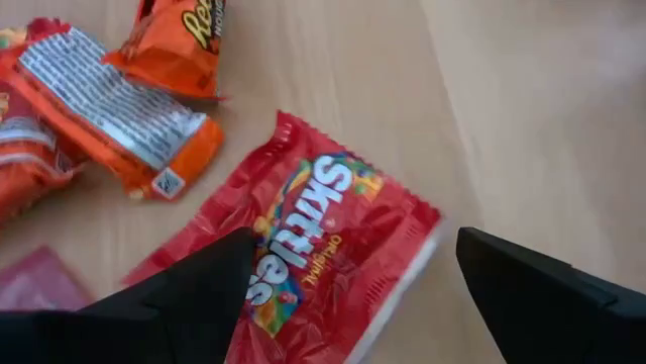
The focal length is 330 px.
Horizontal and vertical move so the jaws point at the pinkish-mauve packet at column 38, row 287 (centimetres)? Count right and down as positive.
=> [-10.6, 1.4]
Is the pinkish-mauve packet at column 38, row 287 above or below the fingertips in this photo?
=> below
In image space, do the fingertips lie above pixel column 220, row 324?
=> yes
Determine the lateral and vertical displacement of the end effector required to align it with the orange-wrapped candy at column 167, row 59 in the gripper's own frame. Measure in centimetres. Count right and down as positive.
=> [-6.4, -5.7]
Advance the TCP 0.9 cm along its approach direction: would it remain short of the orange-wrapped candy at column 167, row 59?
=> yes
